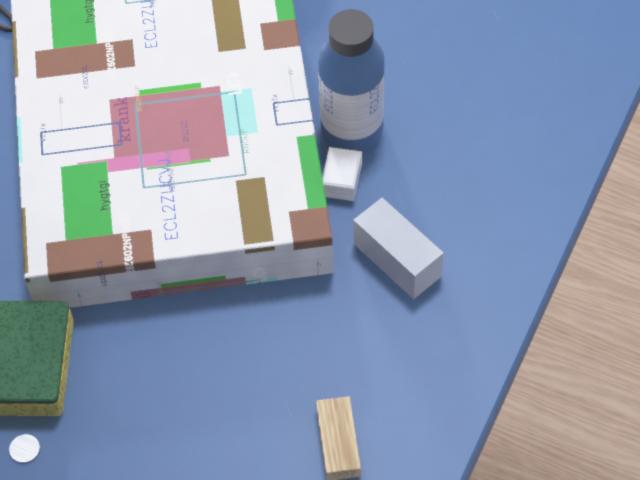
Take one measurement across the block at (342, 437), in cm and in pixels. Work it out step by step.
Actual span: about 2.2 cm
Edge pixels: (321, 440), (355, 436)
Span in the image = sqrt((355 - 321)^2 + (440 - 436)^2) = 34 px
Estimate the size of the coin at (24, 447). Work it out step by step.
Actual span: about 1.9 cm
Edge pixels: (13, 459), (34, 438)
Span in the image = sqrt((34 - 13)^2 + (459 - 438)^2) = 30 px
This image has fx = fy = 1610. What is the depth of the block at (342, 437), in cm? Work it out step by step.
Depth = focal length * actual span / span in the image = 1610 * 2.2 / 34 = 104.2 cm
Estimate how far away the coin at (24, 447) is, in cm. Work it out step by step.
Depth = focal length * actual span / span in the image = 1610 * 1.9 / 30 = 102.0 cm
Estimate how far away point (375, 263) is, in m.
1.101
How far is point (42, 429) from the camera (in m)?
1.043
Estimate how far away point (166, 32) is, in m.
1.150
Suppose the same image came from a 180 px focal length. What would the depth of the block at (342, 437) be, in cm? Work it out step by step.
Depth = focal length * actual span / span in the image = 180 * 2.2 / 34 = 11.6 cm
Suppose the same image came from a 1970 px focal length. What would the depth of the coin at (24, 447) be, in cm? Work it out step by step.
Depth = focal length * actual span / span in the image = 1970 * 1.9 / 30 = 124.8 cm
